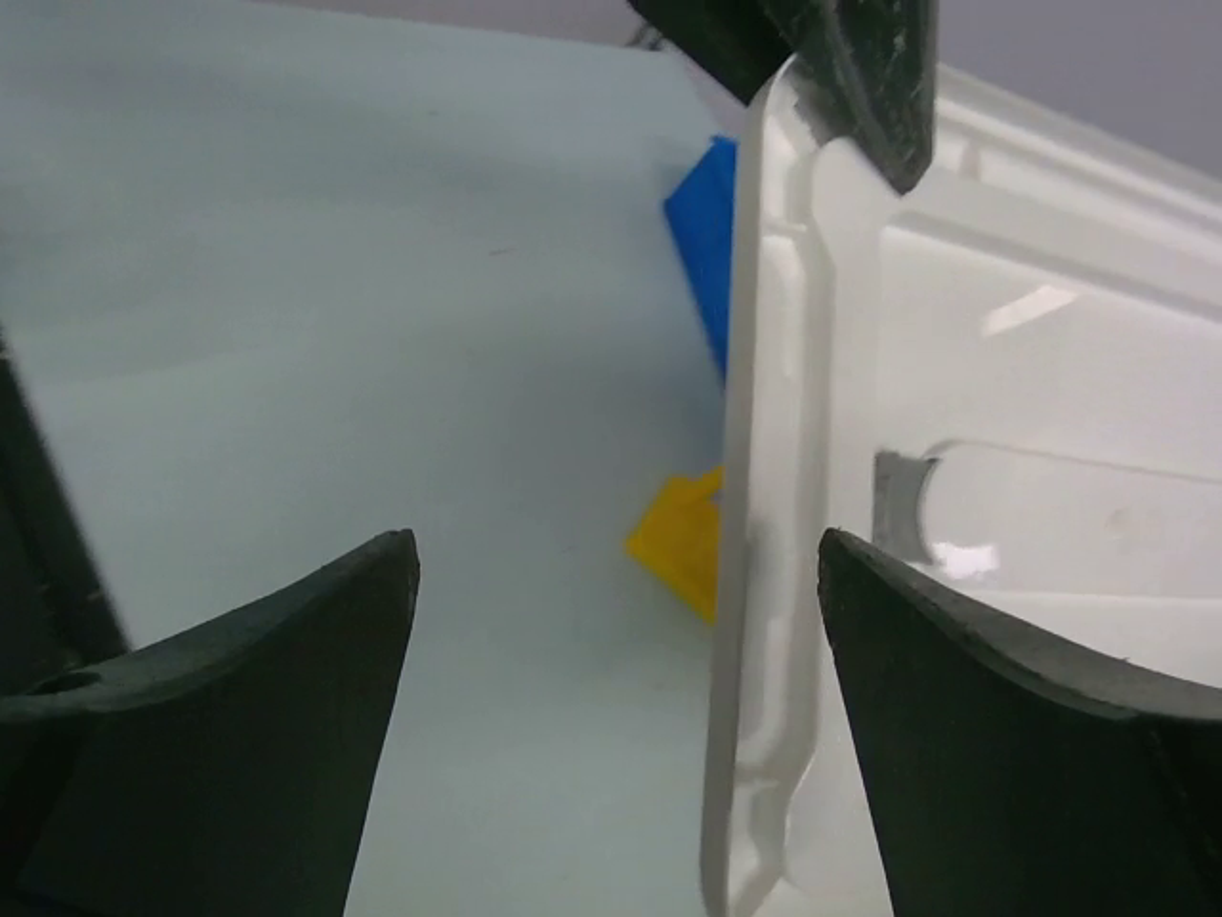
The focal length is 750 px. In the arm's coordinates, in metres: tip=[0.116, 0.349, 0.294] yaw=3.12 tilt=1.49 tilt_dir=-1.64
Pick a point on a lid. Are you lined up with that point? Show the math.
Lid: pixel (974, 383)
Going straight down, the gripper lands at: (331, 784)
Offset right in the image ≈ 0.100 m
Offset up in the image ≈ 0.065 m
Image right, in the arm's axes = (cos(yaw), sin(yaw)) = (cos(3.12), sin(3.12)) = (-1.000, 0.022)
Image up, in the arm's axes = (-sin(yaw), cos(yaw)) = (-0.022, -1.000)
Move = offset right × image right + offset up × image up = 0.100 × (-1.000, 0.022) + 0.065 × (-0.022, -1.000) = (-0.101, -0.063) m
Goal = tip + move = (0.116, 0.349) + (-0.101, -0.063) = (0.015, 0.286) m
Distance to move = √((-0.101)² + (-0.063)²) = 0.119 m
Lined up (within 0.02 m)? 0.119 ≥ 0.02, so no
